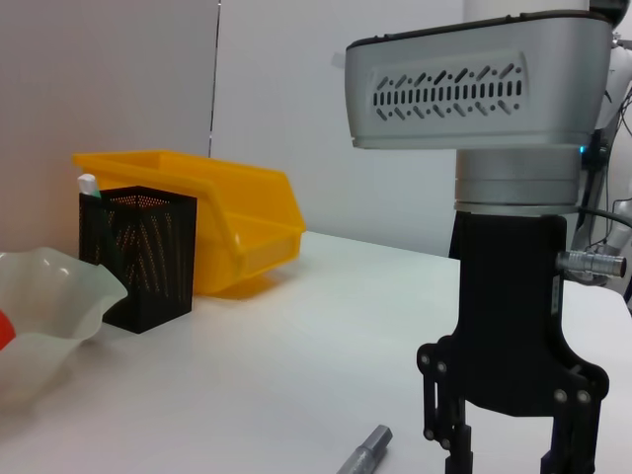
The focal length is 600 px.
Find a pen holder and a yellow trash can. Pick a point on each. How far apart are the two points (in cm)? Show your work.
Pen holder: pixel (136, 231), depth ≈ 48.9 cm
Yellow trash can: pixel (251, 224), depth ≈ 70.4 cm
Gap in the image plane ≈ 7.3 cm
Depth gap = 70.4 − 48.9 = 21.5 cm
Straight-line distance = √(gap in the image plane² + depth gap²) = √(7.3² + 21.5²) = 22.7 cm
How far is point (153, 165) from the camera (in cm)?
73.9
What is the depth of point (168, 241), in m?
0.516
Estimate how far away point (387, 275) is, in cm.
74.8
